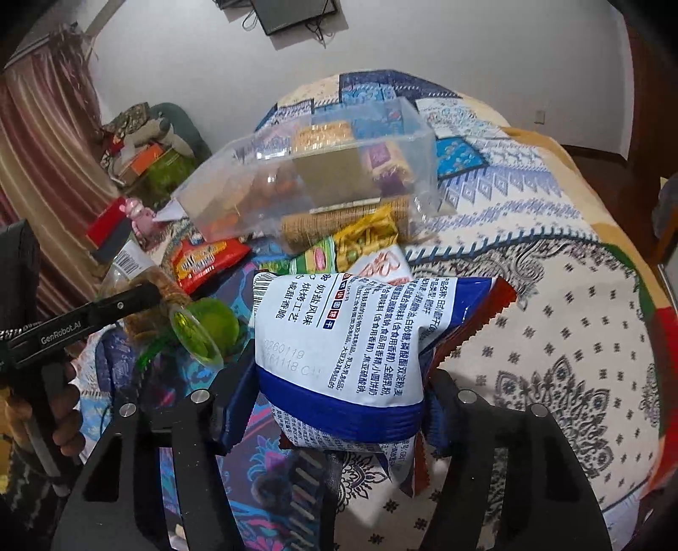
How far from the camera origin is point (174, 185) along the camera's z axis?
3.826ft

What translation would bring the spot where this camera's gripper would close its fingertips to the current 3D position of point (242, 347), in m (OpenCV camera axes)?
(-0.069, 0.014, 0.058)

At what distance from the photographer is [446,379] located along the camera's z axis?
0.09 metres

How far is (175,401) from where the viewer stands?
0.555 ft

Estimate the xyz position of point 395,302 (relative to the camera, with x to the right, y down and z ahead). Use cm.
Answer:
(2.1, 0.7, 8.3)

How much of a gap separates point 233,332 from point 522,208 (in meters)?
0.25

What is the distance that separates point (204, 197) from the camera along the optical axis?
0.23 metres

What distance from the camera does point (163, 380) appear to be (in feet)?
0.62

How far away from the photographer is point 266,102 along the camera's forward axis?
126.2cm

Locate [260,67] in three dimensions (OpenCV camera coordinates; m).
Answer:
(-0.400, -1.207, 1.069)

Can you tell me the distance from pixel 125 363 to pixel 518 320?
0.40m

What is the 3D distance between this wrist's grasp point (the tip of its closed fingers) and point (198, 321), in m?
0.10

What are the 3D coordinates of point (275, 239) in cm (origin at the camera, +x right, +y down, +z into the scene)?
(-5.6, -4.3, 25.9)

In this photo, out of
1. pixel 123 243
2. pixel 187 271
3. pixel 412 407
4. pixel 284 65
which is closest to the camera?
pixel 412 407

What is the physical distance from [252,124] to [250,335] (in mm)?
1634

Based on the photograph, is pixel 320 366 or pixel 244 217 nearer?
pixel 320 366

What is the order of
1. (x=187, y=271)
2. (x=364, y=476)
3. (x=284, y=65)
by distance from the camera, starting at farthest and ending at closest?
(x=284, y=65) → (x=187, y=271) → (x=364, y=476)

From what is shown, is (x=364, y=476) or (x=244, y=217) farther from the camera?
(x=244, y=217)

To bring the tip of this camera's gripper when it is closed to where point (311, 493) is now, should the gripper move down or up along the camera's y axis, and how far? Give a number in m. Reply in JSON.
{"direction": "down", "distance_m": 0.072}

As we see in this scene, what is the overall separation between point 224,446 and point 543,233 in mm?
222

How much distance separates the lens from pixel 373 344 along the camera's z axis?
7.9 centimetres

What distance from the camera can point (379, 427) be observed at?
73mm

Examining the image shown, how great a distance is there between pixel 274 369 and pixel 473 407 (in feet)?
0.23

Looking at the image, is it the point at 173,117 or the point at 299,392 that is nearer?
the point at 299,392

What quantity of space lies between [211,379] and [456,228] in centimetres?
22.6

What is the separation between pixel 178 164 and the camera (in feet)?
4.45

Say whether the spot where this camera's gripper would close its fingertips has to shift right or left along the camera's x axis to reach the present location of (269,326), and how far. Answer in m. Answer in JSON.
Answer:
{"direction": "left", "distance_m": 0.025}
